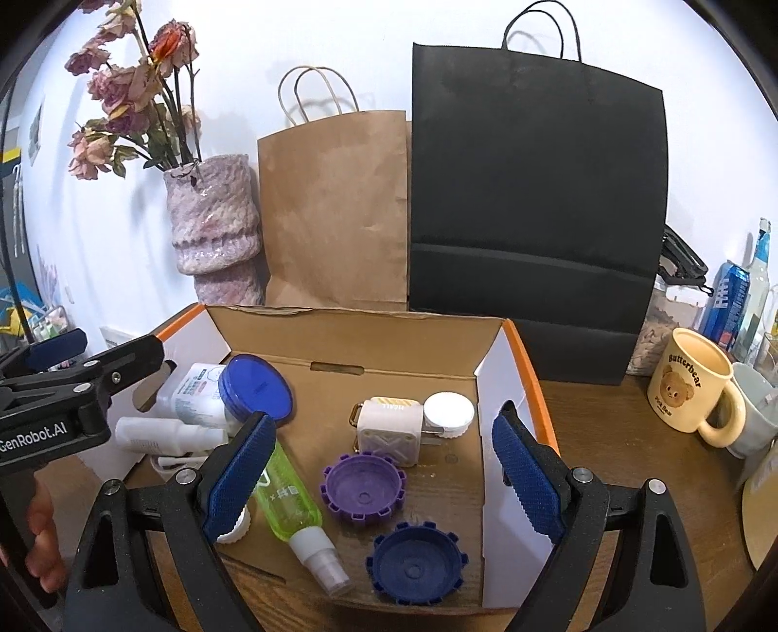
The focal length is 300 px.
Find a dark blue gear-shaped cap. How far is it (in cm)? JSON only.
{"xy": [416, 564], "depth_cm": 12.9}
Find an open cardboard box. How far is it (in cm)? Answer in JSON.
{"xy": [516, 370], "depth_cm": 19.9}
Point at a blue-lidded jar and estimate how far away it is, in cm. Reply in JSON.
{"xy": [253, 389], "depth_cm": 21.6}
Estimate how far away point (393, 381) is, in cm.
28.6
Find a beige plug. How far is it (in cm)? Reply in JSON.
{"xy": [389, 428], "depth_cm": 18.6}
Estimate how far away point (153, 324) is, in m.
0.614
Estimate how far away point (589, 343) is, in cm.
25.0
